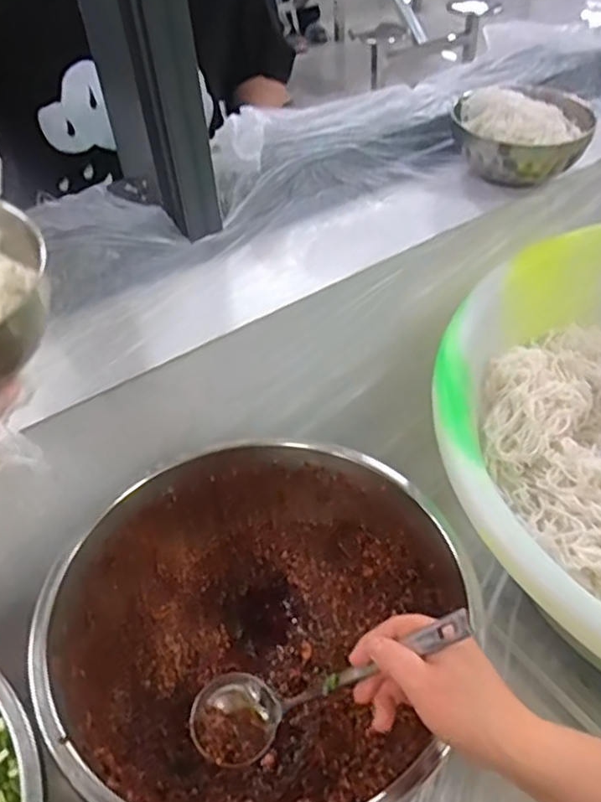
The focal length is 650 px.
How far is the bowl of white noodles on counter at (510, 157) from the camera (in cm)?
78.3
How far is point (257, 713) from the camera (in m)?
0.42
